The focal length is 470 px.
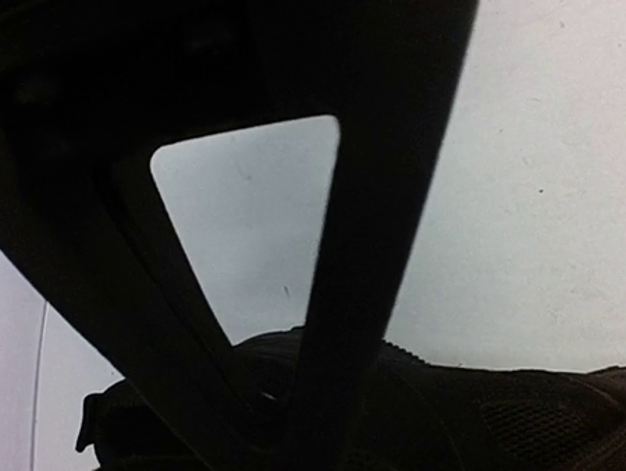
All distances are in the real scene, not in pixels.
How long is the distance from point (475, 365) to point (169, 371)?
0.154 metres

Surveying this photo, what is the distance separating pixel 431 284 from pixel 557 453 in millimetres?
115

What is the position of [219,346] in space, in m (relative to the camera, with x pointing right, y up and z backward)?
(-0.014, -0.017, -0.071)

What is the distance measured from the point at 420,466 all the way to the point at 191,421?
6.1 centimetres

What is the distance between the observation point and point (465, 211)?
202mm

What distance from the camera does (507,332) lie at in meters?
0.177

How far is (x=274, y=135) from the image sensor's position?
288mm

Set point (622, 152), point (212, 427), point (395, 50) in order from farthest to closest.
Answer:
point (622, 152) > point (212, 427) > point (395, 50)

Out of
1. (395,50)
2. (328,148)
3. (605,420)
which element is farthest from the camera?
(328,148)

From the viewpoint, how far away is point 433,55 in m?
0.039

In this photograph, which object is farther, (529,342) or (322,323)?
(529,342)

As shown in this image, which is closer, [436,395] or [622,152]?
[436,395]

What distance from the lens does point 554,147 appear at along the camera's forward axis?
0.599ft

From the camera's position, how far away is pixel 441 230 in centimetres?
20.6

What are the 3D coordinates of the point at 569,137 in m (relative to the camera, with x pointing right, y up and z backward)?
(0.109, 0.042, -0.179)

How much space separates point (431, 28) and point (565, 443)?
0.099 metres

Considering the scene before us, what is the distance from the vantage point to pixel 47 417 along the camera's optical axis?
393 mm

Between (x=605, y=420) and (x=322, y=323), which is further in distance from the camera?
(x=605, y=420)

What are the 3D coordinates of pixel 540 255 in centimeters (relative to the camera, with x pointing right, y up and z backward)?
(9.2, -0.8, -17.6)

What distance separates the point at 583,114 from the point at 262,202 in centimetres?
18.2

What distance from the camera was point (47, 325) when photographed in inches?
16.84

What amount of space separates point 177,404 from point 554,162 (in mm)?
179

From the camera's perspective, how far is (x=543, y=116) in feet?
0.619
